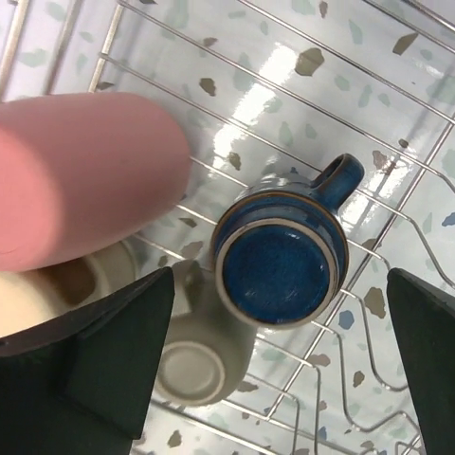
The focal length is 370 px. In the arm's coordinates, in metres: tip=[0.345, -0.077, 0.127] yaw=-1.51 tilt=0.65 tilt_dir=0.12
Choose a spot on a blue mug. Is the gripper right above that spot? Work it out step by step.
Blue mug: pixel (279, 245)
Where the gripper would land: (280, 274)
Gap right in the image: about 0.000 m
Gap up in the image: about 0.012 m
Image right, in the arm's axes = (cos(yaw), sin(yaw)) = (cos(-1.51), sin(-1.51)) = (0.061, -0.998)
Image up, in the arm's axes = (-sin(yaw), cos(yaw)) = (0.998, 0.061)
Move = gap right * image right + gap up * image up = 0.000 * (0.061, -0.998) + 0.012 * (0.998, 0.061) = (0.012, 0.001) m
Goal = tip + move = (0.345, -0.077) + (0.012, 0.001) = (0.357, -0.076) m
Length of the move = sqrt(0.012^2 + 0.001^2) = 0.012 m
Lined up (within 0.02 m)? 0.012 < 0.02, so yes
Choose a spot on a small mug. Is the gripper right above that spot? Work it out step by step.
Small mug: pixel (207, 351)
Where the gripper would land: (280, 274)
Gap right in the image: about -0.040 m
Gap up in the image: about -0.053 m
Image right, in the arm's axes = (cos(yaw), sin(yaw)) = (cos(-1.51), sin(-1.51)) = (0.061, -0.998)
Image up, in the arm's axes = (-sin(yaw), cos(yaw)) = (0.998, 0.061)
Move = gap right * image right + gap up * image up = -0.040 * (0.061, -0.998) + (-0.053) * (0.998, 0.061) = (-0.055, 0.037) m
Goal = tip + move = (0.345, -0.077) + (-0.055, 0.037) = (0.290, -0.040) m
Length of the move = sqrt((-0.055)^2 + 0.037^2) = 0.066 m
Lined up (within 0.02 m)? 0.066 >= 0.02, so no
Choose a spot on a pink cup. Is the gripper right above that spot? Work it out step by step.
Pink cup: pixel (77, 170)
Where the gripper would land: (280, 274)
Gap right in the image: about -0.067 m
Gap up in the image: about 0.044 m
Image right, in the arm's axes = (cos(yaw), sin(yaw)) = (cos(-1.51), sin(-1.51)) = (0.061, -0.998)
Image up, in the arm's axes = (-sin(yaw), cos(yaw)) = (0.998, 0.061)
Move = gap right * image right + gap up * image up = -0.067 * (0.061, -0.998) + 0.044 * (0.998, 0.061) = (0.040, 0.070) m
Goal = tip + move = (0.345, -0.077) + (0.040, 0.070) = (0.385, -0.007) m
Length of the move = sqrt(0.040^2 + 0.070^2) = 0.081 m
Lined up (within 0.02 m)? 0.081 >= 0.02, so no
